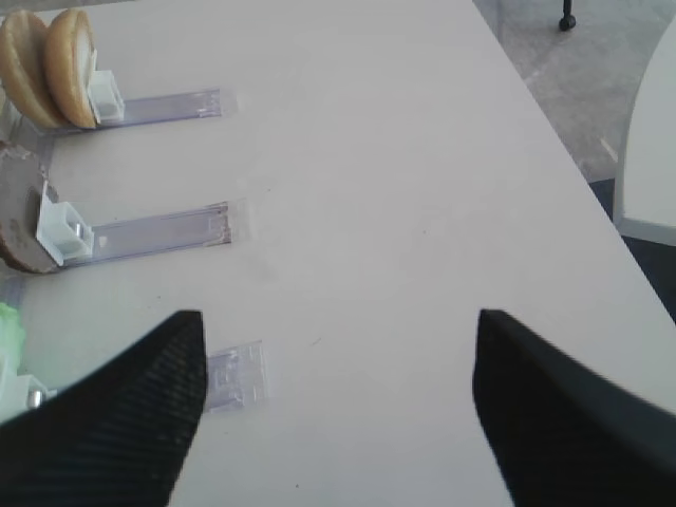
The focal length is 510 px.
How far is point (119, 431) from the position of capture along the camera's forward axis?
3.12 inches

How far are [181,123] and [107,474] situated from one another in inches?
17.01

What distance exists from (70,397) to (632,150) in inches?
21.45

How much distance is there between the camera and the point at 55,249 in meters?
0.36

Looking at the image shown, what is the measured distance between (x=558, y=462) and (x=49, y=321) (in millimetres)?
358

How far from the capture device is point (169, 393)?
10.0 centimetres

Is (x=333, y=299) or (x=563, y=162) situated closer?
(x=333, y=299)

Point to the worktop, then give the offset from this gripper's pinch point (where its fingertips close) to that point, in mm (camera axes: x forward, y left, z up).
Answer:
[370,158], offset (314, -25, 91)

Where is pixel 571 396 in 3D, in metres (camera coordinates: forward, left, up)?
(0.080, -0.036, -0.025)

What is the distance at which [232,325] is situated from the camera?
348 millimetres

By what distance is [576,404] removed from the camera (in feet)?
0.26

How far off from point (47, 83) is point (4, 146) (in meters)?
0.11

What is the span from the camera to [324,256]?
0.38 metres

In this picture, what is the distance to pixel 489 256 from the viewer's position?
1.232 feet

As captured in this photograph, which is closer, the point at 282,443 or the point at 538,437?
the point at 538,437

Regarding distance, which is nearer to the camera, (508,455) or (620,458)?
(620,458)

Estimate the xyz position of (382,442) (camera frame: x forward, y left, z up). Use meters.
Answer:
(0.301, -0.024, -0.119)

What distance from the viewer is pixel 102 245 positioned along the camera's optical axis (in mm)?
389
